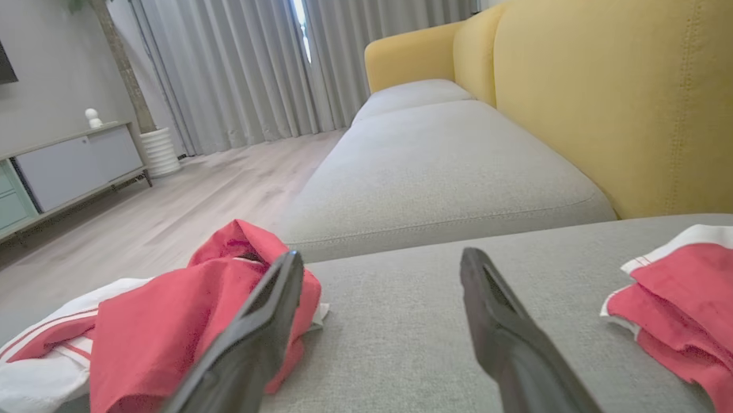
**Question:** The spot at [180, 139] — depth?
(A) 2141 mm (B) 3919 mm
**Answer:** (B)

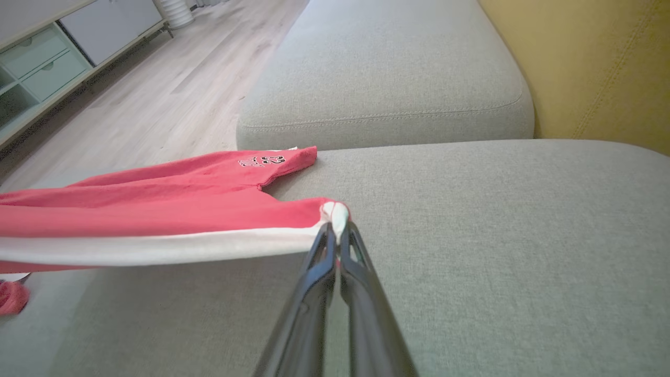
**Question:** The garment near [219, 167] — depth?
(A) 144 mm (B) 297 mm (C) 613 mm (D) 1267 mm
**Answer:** (B)

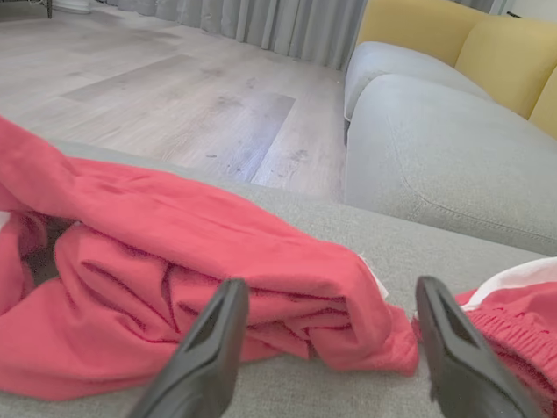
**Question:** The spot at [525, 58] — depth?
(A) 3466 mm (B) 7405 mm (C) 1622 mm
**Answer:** (C)

